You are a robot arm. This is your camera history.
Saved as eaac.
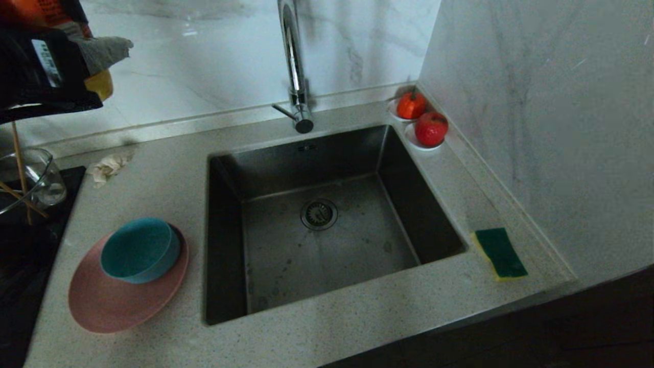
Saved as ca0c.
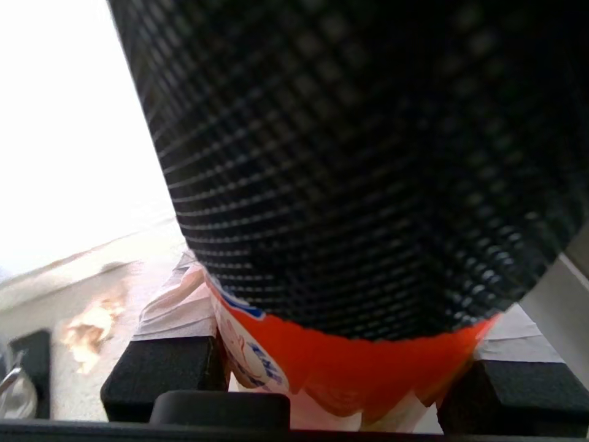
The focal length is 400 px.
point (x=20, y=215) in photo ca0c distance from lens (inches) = 19
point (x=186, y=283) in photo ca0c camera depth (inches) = 4
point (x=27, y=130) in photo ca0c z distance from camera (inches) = 16
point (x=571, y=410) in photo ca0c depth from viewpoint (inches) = 3
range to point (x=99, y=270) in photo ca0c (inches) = 22
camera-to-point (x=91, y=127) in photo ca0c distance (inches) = 17
